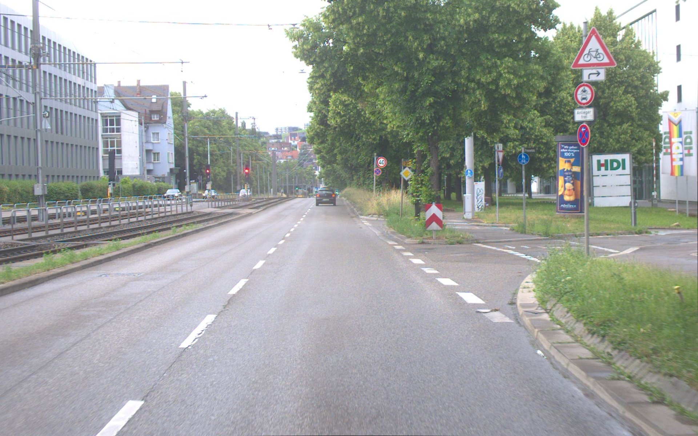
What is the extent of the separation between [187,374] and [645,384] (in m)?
3.73

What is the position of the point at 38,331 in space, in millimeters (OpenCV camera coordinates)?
(-3324, 1261, 13422)

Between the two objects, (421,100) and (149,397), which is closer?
(149,397)

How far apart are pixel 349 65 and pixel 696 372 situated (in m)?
30.5

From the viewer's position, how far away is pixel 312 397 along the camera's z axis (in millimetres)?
9419

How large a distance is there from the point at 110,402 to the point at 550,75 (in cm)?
3016

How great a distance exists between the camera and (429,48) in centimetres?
3712

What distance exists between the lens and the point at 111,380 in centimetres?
1017

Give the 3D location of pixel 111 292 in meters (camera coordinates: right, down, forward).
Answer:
(-3.50, 1.17, 18.55)

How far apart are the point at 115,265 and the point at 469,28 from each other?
1582 cm

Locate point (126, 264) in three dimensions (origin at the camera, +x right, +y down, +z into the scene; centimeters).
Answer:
(-449, 103, 2540)

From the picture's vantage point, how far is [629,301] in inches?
525

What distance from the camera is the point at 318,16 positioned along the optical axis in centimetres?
3965

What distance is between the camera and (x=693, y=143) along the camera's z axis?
7840 centimetres

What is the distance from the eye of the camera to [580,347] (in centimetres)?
1158

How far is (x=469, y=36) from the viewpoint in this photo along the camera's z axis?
37888mm

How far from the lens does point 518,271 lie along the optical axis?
23.8 m

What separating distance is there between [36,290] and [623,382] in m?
11.8

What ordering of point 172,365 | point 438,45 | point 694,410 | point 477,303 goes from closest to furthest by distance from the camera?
point 694,410 → point 172,365 → point 477,303 → point 438,45

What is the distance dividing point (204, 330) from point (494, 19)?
2531 cm

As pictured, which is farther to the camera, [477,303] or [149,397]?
[477,303]

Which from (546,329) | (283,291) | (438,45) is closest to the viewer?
(546,329)

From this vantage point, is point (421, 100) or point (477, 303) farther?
point (421, 100)
